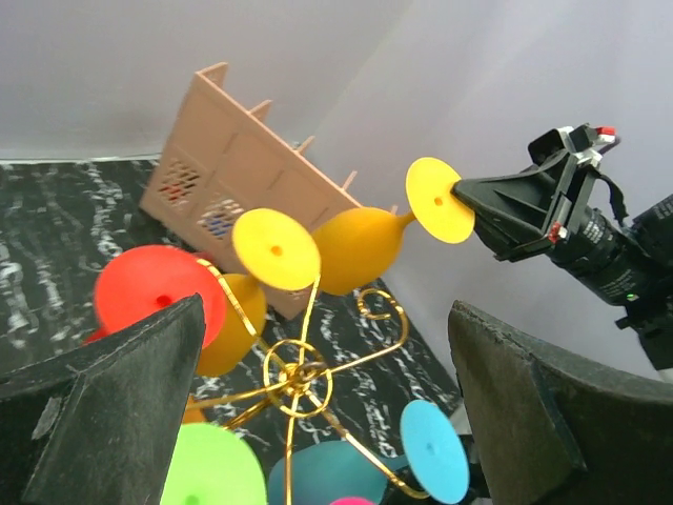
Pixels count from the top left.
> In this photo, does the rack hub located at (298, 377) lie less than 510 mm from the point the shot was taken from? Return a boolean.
True
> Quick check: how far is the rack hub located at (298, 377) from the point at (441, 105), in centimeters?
72.6
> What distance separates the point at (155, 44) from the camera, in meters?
0.618
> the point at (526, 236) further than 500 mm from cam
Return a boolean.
False
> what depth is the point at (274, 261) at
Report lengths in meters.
0.312
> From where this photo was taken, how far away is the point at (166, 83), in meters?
0.686
